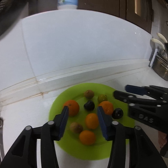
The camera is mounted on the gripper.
- Next, the distance between the lime-green plate at (60,103) and the dark plum at (89,105). Answer in centimeters. No need to be exact. Answer in JSON.
- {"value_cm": 8}
- What would you say the width of the dark plum at (89,105) is in centimeters? No need to be exact. Answer in JSON.
- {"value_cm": 3}
- From this vantage point, how far off is the dark plum at (89,105) in centimeters? No need to be exact. Answer in JSON.
- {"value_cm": 19}
- Can you tell how far the lime-green plate at (60,103) is from the camera in centimeters? No need to be exact. Answer in JSON.
- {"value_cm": 20}
